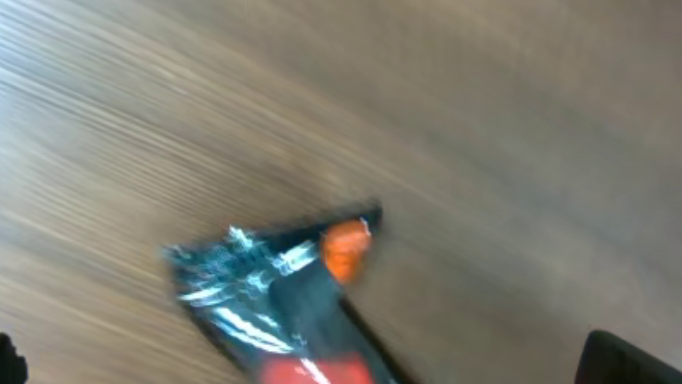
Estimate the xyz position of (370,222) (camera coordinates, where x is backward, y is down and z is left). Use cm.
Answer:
(-22.5, 1.2, -1.1)

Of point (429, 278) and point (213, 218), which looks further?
point (429, 278)

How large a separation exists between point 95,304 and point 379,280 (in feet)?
0.358

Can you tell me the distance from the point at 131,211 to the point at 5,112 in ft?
0.181

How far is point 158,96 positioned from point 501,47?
141 millimetres

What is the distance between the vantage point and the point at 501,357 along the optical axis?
0.809 ft

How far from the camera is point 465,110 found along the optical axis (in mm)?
233

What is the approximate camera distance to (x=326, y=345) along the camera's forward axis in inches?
7.97

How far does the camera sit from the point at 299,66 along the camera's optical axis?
21.2 cm

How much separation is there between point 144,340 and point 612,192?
208 mm

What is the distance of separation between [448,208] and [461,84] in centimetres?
5.1

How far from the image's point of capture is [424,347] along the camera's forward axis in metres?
0.236

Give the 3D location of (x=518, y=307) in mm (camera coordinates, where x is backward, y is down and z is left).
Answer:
(-247, 49, -76)

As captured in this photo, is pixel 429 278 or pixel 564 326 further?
pixel 564 326

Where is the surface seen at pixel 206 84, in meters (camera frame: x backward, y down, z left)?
(-0.203, -0.040, 0.050)

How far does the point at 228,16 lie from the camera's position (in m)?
0.203

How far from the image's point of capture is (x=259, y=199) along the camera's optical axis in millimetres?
212

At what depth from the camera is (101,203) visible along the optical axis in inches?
7.71

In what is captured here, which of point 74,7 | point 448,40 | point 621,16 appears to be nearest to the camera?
point 74,7

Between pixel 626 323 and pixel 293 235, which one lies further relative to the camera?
pixel 626 323

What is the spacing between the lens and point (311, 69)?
0.213m

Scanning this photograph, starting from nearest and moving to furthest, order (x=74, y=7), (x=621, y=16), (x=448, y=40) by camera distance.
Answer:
(x=74, y=7), (x=448, y=40), (x=621, y=16)

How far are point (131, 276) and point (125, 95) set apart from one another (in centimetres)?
6.7
